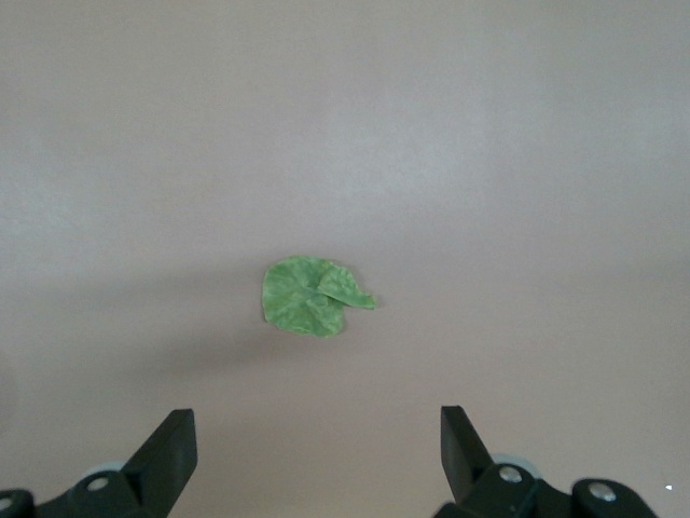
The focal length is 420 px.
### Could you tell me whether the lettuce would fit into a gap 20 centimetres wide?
yes

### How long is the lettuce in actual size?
Around 14.5 centimetres, longest side.

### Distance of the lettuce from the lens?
Somewhere near 53.1 centimetres.

